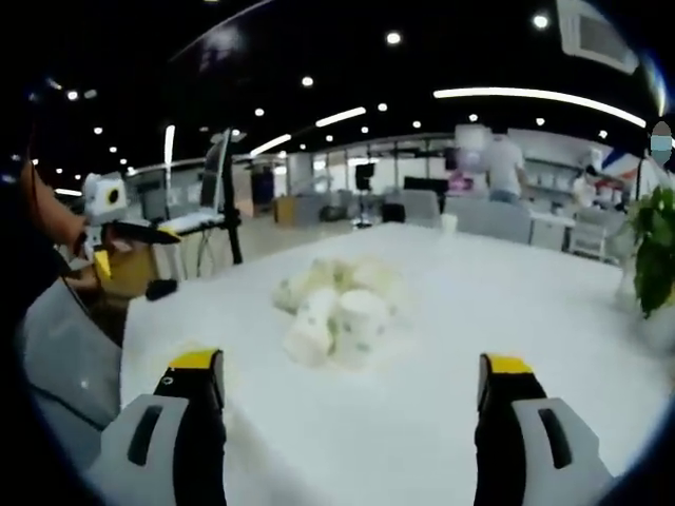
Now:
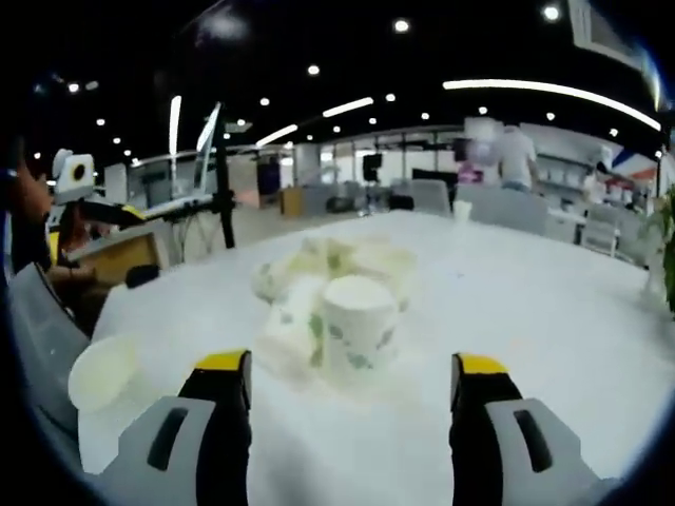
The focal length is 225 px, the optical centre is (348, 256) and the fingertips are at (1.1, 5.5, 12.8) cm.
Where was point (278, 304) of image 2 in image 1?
[303, 310]
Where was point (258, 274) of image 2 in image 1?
[279, 288]
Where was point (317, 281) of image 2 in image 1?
[330, 295]
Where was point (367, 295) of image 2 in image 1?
[368, 305]
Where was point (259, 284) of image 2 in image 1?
[279, 296]
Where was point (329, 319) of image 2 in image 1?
[343, 320]
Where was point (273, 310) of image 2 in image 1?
[300, 316]
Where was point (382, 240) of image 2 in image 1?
[377, 263]
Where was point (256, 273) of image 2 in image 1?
[277, 288]
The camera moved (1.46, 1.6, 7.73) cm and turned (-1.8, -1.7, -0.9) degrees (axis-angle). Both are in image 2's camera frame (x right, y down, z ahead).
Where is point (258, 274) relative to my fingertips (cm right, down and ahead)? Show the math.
Match in image 1: (279, 288)
Lens distortion: small
Without the rotation = (279, 288) rotated by (1.8, 1.7, 0.9) degrees = (286, 280)
Shift in x = 286 - 258 = 28 px
Pixels from centre = 286 - 348 = -62 px
Depth = (focal length · move right - pixels from centre · move ahead) / shift = (225 · 1.46 - (-62) · 7.73) / 28 = (328.5 - (-479.26)) / 28 = 807.76 / 28 = 28.8 cm
Right of the camera ≈ -12.3 cm
Down from the camera ≈ 2.5 cm
From the fingertips = (right, down, depth) - fingertips = (-12.3, 2.5, 28.8) - (1.1, 5.5, 12.8) = (-13.4, -3.0, 16.0) cm
Between the fingers? no
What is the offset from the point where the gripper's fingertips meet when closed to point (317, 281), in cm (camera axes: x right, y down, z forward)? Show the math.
Match in image 1: (330, 295)
Lens distortion: small
Without the rotation = (330, 295) rotated by (1.8, 1.7, 0.9) degrees = (336, 287)
Shift in x = 336 - 317 = 19 px
Pixels from centre = 336 - 348 = -12 px
Depth = (focal length · move right - pixels from centre · move ahead) / shift = (225 · 1.46 - (-12) · 7.73) / 19 = (328.5 - (-92.76)) / 19 = 421.26 / 19 = 22.2 cm
Right of the camera = (x - centre x) · depth / focal length = (317 - 348) · 22.2 / 225 = -3.1 cm
Down from the camera = (y - centre y) · depth / focal length = (281 - 256) · 22.2 / 225 = 2.5 cm
From the fingertips = (right, down, depth) - fingertips = (-3.1, 2.5, 22.2) - (1.1, 5.5, 12.8) = (-4.2, -3.0, 9.4) cm
Between the fingers? no
